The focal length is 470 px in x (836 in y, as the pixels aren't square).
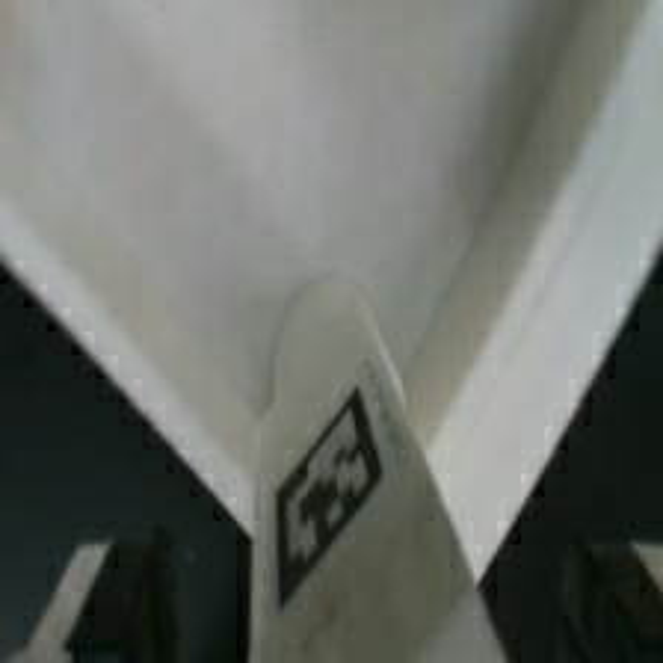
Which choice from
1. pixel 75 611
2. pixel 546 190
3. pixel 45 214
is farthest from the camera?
pixel 546 190

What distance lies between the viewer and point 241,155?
12.3cm

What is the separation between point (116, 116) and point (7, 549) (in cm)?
8.0

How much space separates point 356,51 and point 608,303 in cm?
7.3

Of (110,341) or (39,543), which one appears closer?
(110,341)

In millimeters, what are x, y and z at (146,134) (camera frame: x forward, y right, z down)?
(119, -48, -27)

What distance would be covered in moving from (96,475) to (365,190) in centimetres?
9.0

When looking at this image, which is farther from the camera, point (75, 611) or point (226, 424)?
point (226, 424)

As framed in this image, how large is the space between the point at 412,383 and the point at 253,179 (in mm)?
55

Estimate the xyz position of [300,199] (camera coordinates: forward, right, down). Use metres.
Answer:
(0.128, -0.010, -0.019)

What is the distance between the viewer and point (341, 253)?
0.433ft

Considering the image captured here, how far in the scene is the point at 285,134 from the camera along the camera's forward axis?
12.4 centimetres

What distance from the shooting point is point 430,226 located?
13.4cm

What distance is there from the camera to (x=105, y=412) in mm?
132

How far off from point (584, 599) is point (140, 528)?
0.118 m

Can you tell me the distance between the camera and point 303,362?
113mm

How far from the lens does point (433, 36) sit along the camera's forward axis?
12.5 centimetres

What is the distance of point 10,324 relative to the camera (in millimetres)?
125

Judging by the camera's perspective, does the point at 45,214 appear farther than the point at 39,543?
No

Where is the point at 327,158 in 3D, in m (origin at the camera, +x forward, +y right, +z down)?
(0.127, -0.003, -0.026)

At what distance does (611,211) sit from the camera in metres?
0.113

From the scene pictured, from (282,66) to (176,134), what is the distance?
29 mm

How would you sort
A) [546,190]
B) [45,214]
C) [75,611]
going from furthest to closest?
[546,190], [45,214], [75,611]
